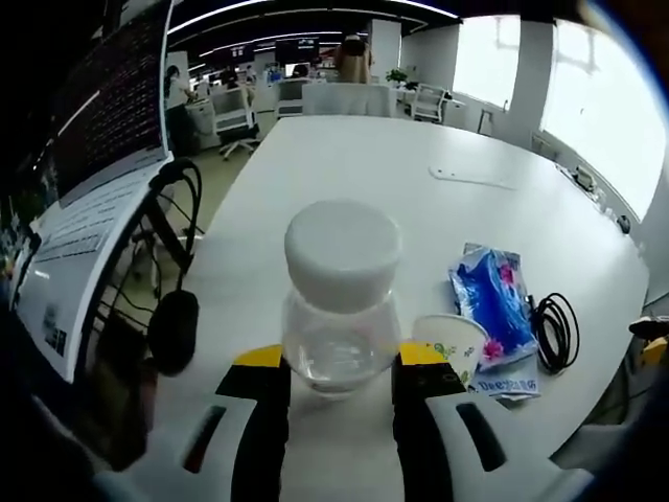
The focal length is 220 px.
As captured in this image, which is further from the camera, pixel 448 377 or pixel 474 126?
pixel 474 126

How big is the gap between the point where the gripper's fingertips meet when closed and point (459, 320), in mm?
102

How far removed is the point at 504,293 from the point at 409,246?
0.484 feet

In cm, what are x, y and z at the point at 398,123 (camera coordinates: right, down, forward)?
(24.4, -52.5, 79.8)

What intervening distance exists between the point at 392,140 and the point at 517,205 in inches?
16.47

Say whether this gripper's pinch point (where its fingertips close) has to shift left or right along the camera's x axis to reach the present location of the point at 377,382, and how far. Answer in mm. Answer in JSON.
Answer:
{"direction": "right", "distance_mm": 37}

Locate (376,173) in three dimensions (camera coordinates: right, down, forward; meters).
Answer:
(0.078, -0.164, 0.452)

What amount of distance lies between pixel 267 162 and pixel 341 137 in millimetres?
261

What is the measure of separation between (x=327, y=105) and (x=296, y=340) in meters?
1.101

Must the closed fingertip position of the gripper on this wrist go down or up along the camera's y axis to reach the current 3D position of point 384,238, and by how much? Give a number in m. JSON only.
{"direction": "up", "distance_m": 0.053}

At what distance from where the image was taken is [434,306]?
0.233 metres

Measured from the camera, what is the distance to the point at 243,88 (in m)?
1.813

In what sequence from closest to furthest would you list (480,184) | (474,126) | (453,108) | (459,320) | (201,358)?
1. (459,320)
2. (201,358)
3. (480,184)
4. (453,108)
5. (474,126)

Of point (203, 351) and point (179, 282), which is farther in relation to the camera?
point (179, 282)

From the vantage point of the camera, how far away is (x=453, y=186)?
0.435 m

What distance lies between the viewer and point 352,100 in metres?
0.898

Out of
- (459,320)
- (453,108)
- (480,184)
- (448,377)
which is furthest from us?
(453,108)

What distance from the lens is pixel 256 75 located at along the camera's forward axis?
8.455 feet

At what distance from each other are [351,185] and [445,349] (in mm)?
338

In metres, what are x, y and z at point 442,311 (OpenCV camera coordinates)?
(0.118, 0.072, 0.229)

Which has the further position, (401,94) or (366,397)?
(401,94)

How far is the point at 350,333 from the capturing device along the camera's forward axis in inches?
3.05

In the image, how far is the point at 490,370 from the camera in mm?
164

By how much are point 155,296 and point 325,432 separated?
143.9 cm

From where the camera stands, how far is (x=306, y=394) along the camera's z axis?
16.7cm

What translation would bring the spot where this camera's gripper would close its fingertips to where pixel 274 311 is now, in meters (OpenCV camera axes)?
(-0.070, 0.017, 0.103)

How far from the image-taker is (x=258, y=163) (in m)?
0.485
